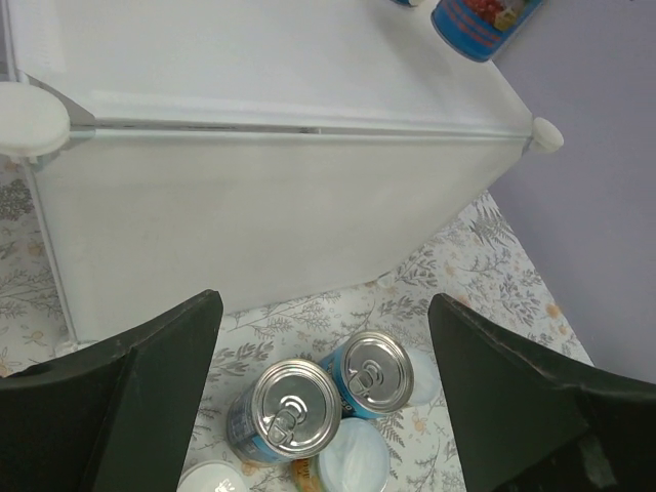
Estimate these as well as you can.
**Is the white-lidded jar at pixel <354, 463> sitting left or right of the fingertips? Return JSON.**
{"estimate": "right"}

